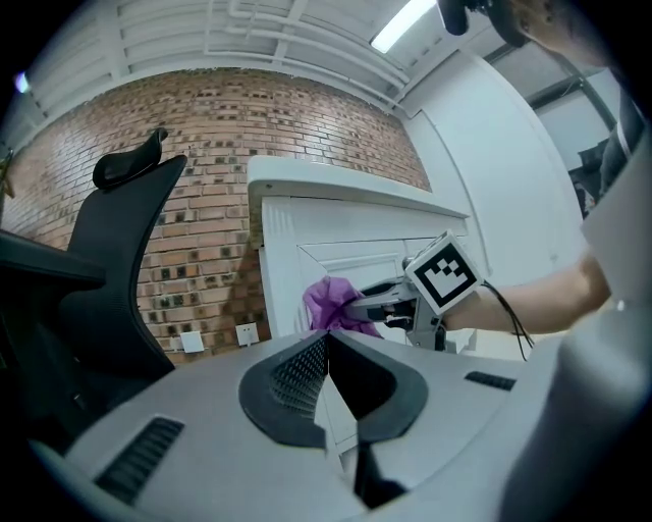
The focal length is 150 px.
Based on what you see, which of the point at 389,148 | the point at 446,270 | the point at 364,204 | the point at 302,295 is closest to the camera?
the point at 446,270

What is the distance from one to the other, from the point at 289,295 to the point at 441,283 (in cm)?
20.9

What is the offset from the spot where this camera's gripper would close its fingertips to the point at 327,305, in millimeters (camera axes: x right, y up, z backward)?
(-6, -17, -115)

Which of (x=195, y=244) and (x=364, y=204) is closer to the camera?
(x=364, y=204)

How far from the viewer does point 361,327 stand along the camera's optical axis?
0.226m

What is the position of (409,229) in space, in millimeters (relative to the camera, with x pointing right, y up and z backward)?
(234, 80, -402)

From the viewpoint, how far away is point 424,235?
1.434 feet

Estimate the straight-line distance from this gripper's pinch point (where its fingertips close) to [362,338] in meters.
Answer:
0.022

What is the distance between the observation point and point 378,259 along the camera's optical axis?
0.336 m

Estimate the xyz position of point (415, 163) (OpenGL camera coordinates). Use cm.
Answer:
(99.2, 105.8, -142.5)

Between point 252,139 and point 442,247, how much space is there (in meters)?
1.025

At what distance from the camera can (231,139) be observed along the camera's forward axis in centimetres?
64.6

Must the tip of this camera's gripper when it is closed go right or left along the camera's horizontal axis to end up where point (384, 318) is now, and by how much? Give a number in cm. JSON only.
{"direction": "right", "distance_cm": 6.9}

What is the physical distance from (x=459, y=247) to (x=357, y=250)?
0.653 ft

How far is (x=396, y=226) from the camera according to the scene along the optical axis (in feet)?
1.245

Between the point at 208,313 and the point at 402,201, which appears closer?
the point at 402,201

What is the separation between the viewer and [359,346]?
83mm

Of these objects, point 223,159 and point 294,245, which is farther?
point 223,159

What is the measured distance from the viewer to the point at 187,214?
530 millimetres

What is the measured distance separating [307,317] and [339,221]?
0.626 ft

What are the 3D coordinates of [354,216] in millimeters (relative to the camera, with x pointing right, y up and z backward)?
(59, 89, -321)

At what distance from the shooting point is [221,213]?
59.8 cm

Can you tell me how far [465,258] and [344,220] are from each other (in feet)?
0.736

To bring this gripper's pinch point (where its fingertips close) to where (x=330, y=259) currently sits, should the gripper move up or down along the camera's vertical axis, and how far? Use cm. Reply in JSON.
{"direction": "up", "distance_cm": 5.1}

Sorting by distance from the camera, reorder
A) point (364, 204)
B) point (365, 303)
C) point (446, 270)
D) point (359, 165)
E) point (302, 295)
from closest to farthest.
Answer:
point (446, 270) → point (365, 303) → point (302, 295) → point (364, 204) → point (359, 165)

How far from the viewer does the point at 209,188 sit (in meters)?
0.583

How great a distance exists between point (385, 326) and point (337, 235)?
9.12 inches
